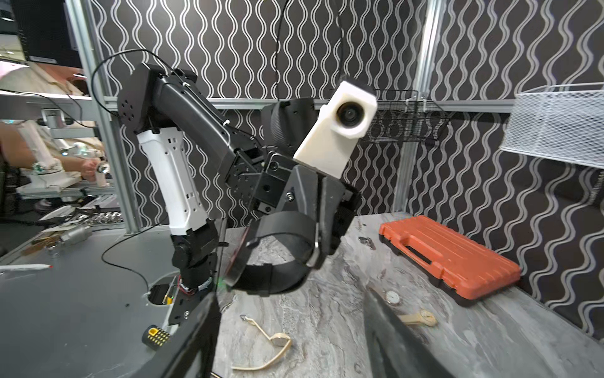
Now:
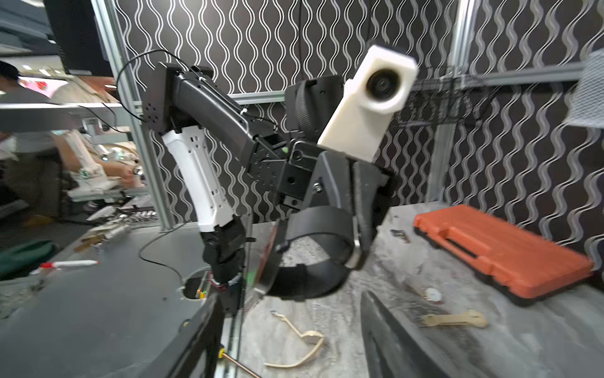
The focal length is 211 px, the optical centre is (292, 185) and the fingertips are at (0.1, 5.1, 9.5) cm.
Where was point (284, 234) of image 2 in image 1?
[255, 233]
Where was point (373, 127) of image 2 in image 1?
[342, 147]
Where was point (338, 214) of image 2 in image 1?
[304, 219]
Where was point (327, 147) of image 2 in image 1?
[301, 162]
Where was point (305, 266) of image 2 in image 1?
[272, 265]
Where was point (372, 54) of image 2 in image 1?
[342, 89]
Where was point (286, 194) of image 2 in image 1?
[260, 200]
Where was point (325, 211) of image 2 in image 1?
[293, 215]
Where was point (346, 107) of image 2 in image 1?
[319, 129]
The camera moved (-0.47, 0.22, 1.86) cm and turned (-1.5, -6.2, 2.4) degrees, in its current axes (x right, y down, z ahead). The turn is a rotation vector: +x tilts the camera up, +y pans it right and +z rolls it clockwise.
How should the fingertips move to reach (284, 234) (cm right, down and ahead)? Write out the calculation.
Same point in image 1: (255, 233)
Lens distortion: small
Corrected for the turn = (255, 233) rotated by (1.5, 6.2, -2.4) degrees = (280, 228)
Shift in y = 228 − 234 = -6 px, too small to triangulate
Estimated depth ≈ 10.9 cm
Right of the camera = (x − centre x) × depth / focal length = (284 − 292) × 10.9 / 211 = -0.4 cm
Down from the camera = (y − centre y) × depth / focal length = (234 − 185) × 10.9 / 211 = 2.5 cm
From the fingertips = (right, down, depth) − fingertips = (-0.4, 2.5, 10.9) − (0.1, 5.1, 9.5) = (-0.5, -2.6, 1.4) cm
Between the fingers? no
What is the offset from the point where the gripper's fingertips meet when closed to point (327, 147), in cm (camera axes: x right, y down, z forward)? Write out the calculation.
Same point in image 1: (301, 162)
Lens distortion: small
Corrected for the turn = (301, 162) rotated by (1.5, 6.2, -2.4) degrees = (323, 155)
Shift in y = 155 − 147 = 8 px, too small to triangulate
Estimated depth ≈ 19.1 cm
Right of the camera ≈ 3.2 cm
Down from the camera ≈ -3.1 cm
From the fingertips = (right, down, depth) − fingertips = (3.2, -3.1, 19.1) − (0.1, 5.1, 9.5) = (3.1, -8.2, 9.6) cm
Between the fingers? no
